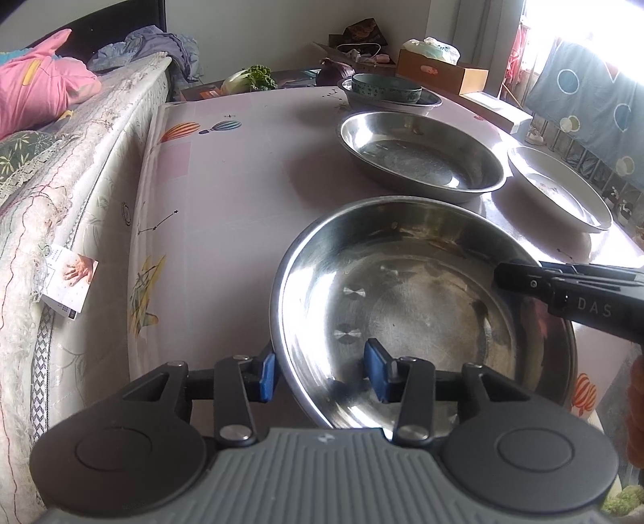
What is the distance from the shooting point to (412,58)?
3.131 feet

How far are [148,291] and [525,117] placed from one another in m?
1.417

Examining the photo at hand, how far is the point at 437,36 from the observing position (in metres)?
1.193

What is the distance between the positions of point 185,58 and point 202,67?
0.386 metres

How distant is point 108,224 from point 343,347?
1.346ft

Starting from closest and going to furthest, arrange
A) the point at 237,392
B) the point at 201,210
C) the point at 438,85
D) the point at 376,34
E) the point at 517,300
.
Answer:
the point at 237,392
the point at 517,300
the point at 201,210
the point at 438,85
the point at 376,34

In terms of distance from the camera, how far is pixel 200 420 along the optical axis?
13.9 centimetres

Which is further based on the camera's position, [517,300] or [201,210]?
[201,210]

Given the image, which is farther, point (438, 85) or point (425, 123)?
point (438, 85)

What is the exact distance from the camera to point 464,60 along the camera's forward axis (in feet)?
4.120

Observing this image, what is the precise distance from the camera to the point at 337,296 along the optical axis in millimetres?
179

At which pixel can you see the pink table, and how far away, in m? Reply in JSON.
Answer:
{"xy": [249, 169], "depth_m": 0.301}

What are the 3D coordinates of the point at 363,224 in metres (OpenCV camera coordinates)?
(0.025, -0.033, 0.194)

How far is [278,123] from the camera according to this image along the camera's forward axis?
39.0cm

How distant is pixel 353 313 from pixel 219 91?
2.582 ft

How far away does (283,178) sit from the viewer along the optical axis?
0.954ft

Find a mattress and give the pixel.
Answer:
[60,209]

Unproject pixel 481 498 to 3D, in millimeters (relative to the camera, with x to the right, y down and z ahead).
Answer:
(29, 41, 38)

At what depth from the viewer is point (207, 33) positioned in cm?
124.4
